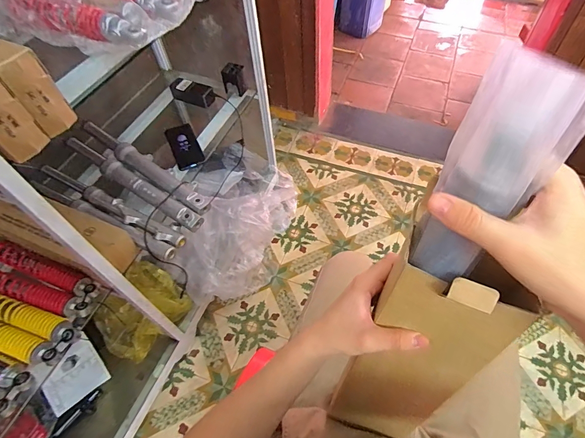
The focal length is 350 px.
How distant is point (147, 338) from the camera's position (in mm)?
1036

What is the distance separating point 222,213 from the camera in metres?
1.23

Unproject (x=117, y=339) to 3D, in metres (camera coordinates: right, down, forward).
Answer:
(-0.499, 0.346, 1.050)

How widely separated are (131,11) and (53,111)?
273 mm

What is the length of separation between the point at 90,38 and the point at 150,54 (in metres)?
0.52

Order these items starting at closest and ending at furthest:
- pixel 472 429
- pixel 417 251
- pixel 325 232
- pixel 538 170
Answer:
1. pixel 538 170
2. pixel 417 251
3. pixel 472 429
4. pixel 325 232

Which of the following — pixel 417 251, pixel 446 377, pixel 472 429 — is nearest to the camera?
pixel 417 251

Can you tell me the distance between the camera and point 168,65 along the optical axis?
118.6 cm

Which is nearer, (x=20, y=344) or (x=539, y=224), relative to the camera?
(x=539, y=224)

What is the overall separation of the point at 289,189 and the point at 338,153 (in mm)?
353

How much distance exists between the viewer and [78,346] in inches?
40.70

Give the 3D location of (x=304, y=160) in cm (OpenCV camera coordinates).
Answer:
(5.8, -26.7, 159.4)

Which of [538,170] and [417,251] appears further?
[417,251]

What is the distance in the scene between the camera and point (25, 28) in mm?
691

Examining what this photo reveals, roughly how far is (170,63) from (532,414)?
1.57 m

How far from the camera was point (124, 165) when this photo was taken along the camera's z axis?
3.025 ft

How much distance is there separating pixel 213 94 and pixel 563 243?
1063 millimetres

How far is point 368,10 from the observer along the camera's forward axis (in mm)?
2102

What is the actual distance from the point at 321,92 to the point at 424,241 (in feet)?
4.79

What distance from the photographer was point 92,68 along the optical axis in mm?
642

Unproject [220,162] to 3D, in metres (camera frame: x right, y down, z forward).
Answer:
(-0.239, -0.193, 1.203)

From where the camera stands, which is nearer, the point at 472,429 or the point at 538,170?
the point at 538,170

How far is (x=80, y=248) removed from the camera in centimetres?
65.0
